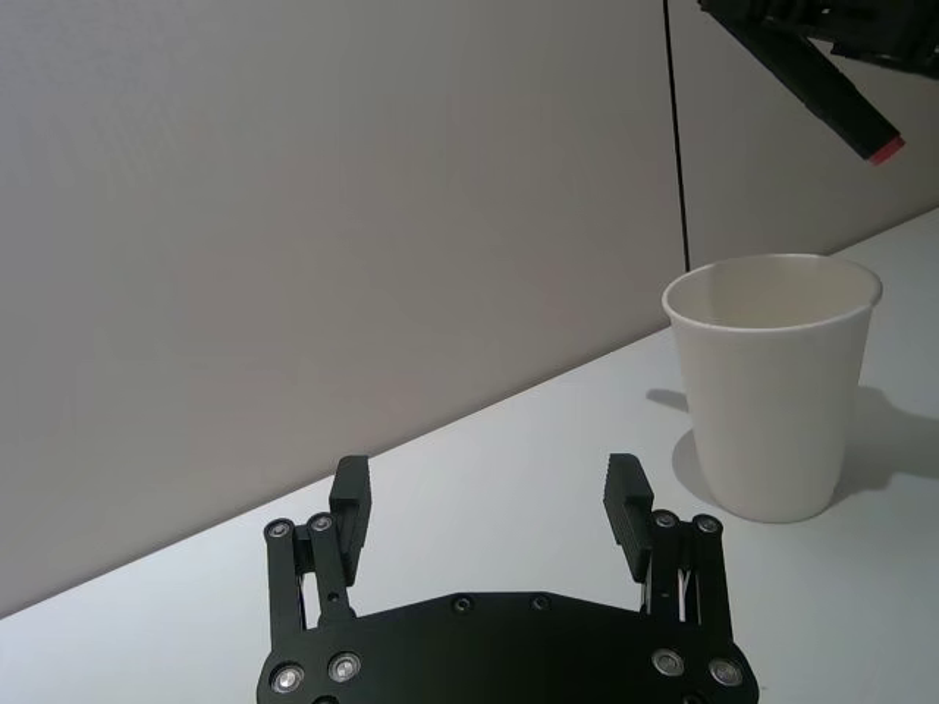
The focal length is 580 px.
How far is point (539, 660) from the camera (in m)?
0.10
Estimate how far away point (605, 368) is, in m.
0.46
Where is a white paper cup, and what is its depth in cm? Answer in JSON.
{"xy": [797, 399], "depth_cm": 23.9}
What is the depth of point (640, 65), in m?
0.41
